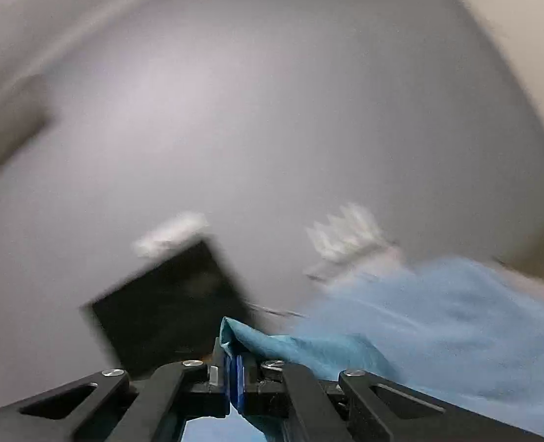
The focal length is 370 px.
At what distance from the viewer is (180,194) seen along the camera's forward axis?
194.2 centimetres

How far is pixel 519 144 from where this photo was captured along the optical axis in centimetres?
193.1

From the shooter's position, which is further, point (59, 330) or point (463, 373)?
point (59, 330)

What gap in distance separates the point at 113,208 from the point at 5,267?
0.935 meters

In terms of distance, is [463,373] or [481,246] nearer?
[463,373]

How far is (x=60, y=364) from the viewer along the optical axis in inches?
74.44

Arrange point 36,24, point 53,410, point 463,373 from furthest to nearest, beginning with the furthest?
point 36,24, point 463,373, point 53,410

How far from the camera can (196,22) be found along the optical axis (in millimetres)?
1957

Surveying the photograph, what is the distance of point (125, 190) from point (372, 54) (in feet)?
5.449

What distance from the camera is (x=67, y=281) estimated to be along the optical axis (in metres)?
1.923

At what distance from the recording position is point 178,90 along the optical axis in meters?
1.947

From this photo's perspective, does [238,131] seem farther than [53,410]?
Yes

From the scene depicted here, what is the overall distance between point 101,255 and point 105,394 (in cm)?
210.1

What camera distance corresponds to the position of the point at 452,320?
44.8 cm

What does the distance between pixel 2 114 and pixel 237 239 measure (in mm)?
1834

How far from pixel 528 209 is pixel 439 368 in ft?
7.030

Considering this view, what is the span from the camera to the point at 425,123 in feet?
6.366

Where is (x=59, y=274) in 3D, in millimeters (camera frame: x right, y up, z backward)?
(-1297, -312, -1923)

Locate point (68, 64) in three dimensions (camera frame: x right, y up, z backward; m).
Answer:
(-1.294, 1.078, -1.948)

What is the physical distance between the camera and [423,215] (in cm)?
191.6

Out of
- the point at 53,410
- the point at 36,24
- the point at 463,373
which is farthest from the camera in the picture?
the point at 36,24

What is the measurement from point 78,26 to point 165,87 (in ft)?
2.574

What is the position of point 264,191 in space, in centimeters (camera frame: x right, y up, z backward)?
(-4.0, 16.2, -194.8)
